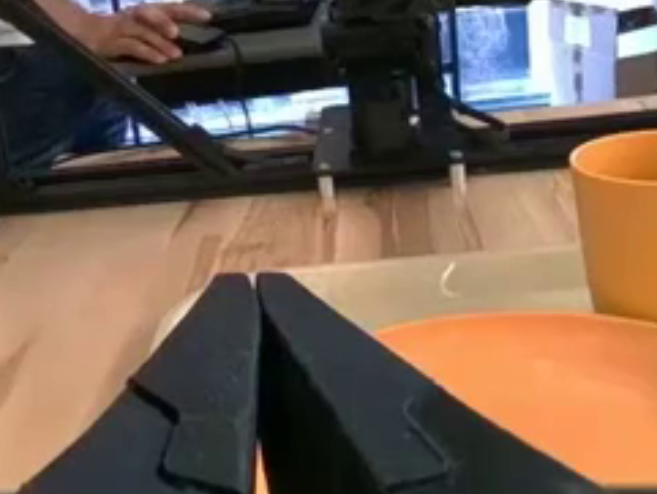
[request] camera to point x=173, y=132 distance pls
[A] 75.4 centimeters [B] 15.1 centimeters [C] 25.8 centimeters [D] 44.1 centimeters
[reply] A
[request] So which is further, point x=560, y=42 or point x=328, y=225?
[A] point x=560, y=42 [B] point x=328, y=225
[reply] A
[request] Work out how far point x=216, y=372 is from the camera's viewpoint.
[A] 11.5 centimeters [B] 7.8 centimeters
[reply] B
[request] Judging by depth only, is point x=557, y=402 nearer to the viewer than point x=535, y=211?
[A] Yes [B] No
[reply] A
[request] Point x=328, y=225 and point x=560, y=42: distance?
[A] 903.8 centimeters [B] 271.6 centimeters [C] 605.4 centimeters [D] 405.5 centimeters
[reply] B
